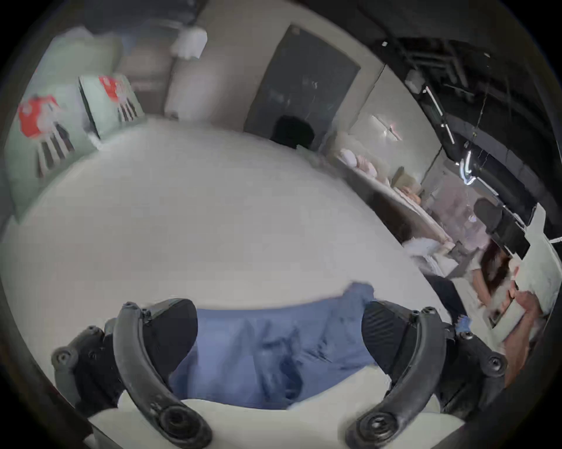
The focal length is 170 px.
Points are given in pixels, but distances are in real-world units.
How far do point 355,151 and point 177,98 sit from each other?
3221mm

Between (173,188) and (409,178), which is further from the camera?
(409,178)

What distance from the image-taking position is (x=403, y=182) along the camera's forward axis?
379.4 cm

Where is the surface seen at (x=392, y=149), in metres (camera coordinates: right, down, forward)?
(2.688, -1.815, 3.170)

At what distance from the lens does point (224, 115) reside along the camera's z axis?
2140mm

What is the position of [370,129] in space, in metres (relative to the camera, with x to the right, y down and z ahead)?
(1.849, -1.973, 2.784)

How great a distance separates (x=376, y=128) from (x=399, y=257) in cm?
343.8

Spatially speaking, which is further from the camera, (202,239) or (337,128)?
(337,128)

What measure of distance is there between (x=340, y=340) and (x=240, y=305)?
0.165 metres

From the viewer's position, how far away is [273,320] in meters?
0.216

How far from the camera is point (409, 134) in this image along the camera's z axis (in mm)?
2939

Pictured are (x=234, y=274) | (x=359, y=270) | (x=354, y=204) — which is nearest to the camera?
(x=234, y=274)

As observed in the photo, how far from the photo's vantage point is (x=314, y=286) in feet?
1.014

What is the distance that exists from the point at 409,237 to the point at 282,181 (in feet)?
5.192

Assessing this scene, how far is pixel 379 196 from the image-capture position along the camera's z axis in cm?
176.7

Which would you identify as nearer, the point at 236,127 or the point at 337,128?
the point at 236,127

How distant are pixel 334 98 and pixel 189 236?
319.8 cm

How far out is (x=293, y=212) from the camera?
1.628 feet

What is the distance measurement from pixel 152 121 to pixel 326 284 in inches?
49.16

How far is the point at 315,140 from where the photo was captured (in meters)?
2.802

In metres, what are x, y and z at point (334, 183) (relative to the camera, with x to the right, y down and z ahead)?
(0.338, -0.262, 1.004)

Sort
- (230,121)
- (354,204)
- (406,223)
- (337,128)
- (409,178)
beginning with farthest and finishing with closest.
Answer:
(409,178) → (337,128) → (230,121) → (406,223) → (354,204)

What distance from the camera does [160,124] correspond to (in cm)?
70.1
